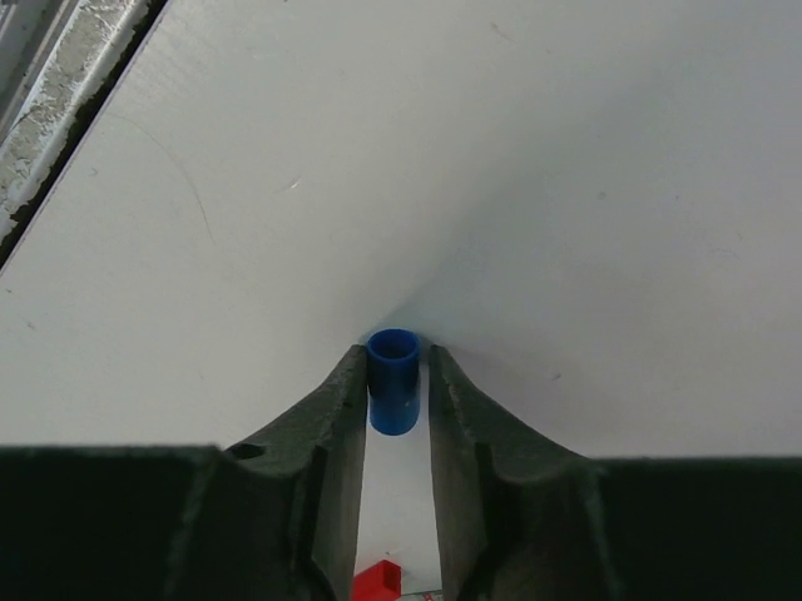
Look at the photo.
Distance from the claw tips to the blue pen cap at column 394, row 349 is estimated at 0.5 cm.
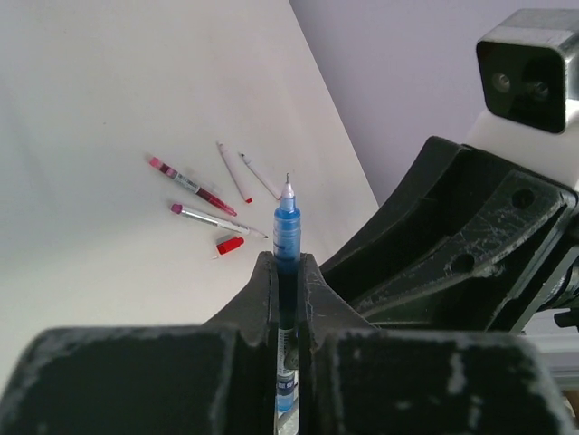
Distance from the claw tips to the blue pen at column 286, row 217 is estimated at 3.7 cm.
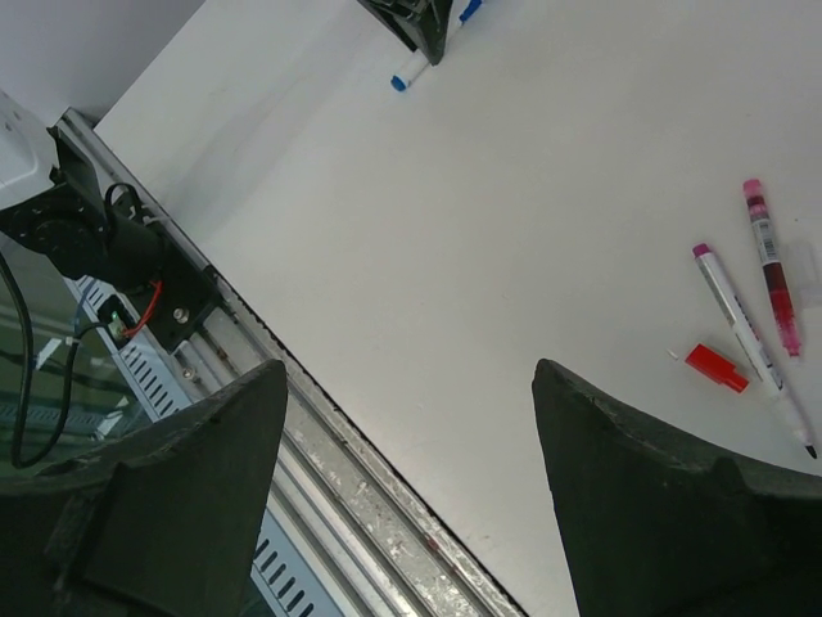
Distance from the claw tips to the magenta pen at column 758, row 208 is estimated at 28.3 cm.
